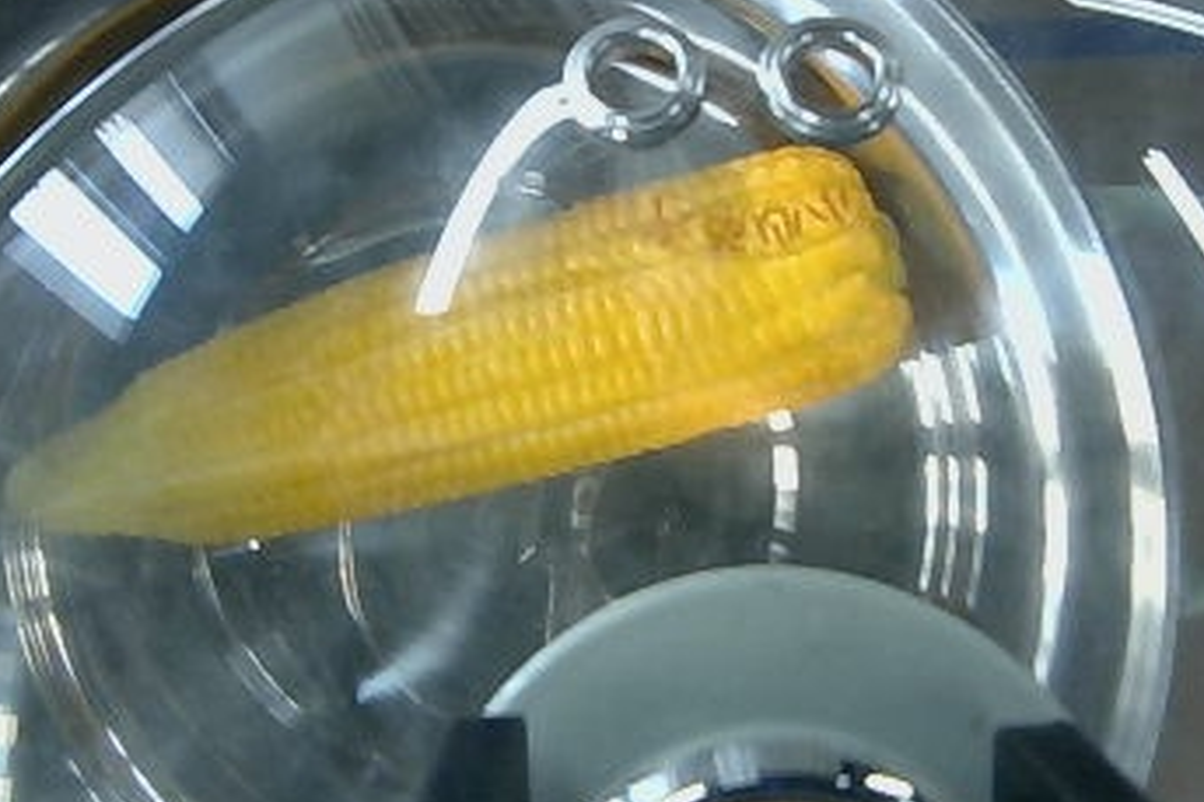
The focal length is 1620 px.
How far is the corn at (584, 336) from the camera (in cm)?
21.7
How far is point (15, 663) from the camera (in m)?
0.213
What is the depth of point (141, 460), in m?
0.218
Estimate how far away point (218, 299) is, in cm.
22.0
